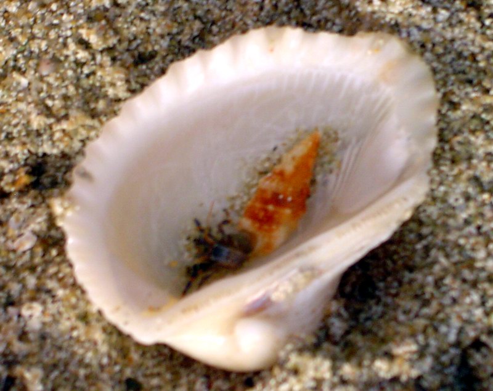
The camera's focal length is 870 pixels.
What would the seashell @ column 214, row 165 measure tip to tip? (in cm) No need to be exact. close to 4 cm
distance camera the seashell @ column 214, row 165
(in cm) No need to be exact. About 9 cm.
